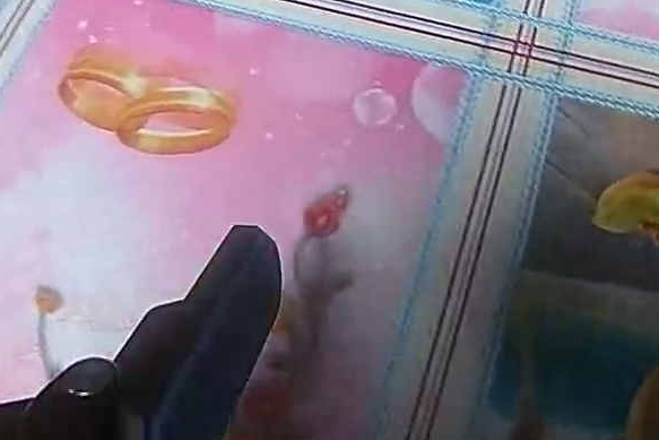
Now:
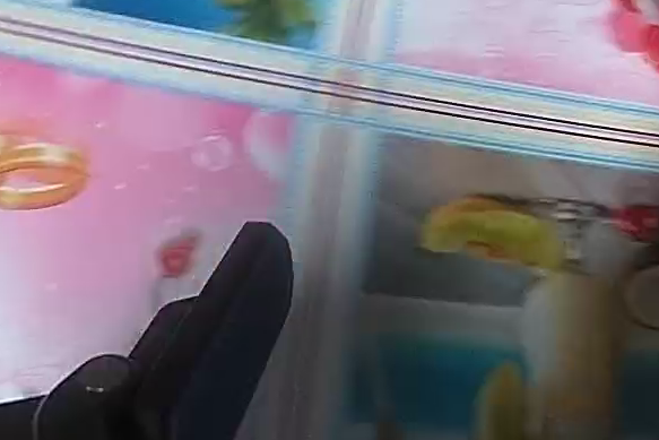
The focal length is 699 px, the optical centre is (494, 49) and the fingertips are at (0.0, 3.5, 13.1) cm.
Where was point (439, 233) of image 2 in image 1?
[611, 210]
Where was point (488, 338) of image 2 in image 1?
[656, 330]
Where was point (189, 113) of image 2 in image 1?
[351, 64]
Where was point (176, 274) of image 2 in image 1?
[322, 233]
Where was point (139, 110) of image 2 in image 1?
[297, 58]
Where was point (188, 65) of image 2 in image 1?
[354, 13]
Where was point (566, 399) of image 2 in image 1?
out of view
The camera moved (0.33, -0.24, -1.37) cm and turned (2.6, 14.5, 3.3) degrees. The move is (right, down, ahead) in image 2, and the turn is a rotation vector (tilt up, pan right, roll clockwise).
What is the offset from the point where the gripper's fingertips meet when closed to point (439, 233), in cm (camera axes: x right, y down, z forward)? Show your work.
Same point in image 1: (611, 210)
Lens distortion: small
Without the rotation = (611, 210) rotated by (-2.6, -14.5, -3.3) degrees = (443, 240)
Shift in y = 240 - 233 = 7 px, too small to triangulate
Depth ~ 16.4 cm
Right of the camera = (x - centre x) * depth / focal length = (439 - 494) * 16.4 / 699 = -1.3 cm
Down from the camera = (y - centre y) * depth / focal length = (233 - 49) * 16.4 / 699 = 4.3 cm
Offset = (right, down, depth) - fingertips = (-1.3, 4.3, 16.4) - (0.0, 3.5, 13.1) = (-1.3, 0.8, 3.3) cm
Between the fingers? no
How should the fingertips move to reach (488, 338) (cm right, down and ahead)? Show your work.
Same point in image 1: (656, 330)
Lens distortion: significant, but it mostly cancels in the depth
Without the rotation = (656, 330) rotated by (-2.6, -14.5, -3.3) degrees = (494, 354)
Shift in y = 354 - 338 = 16 px
Pixels from centre = 354 - 49 = 305 px
Depth = (focal length * move down - pixels from centre * move ahead) / shift = (699 * (-0.24) - 305 * (-1.37)) / 16 = (-167.76 - (-417.85)) / 16 = 250.09 / 16 = 15.6 cm
Right of the camera ~ -0.1 cm
Down from the camera ~ 6.9 cm
Offset = (right, down, depth) - fingertips = (-0.1, 6.9, 15.6) - (0.0, 3.5, 13.1) = (-0.1, 3.4, 2.5) cm
Between the fingers? no
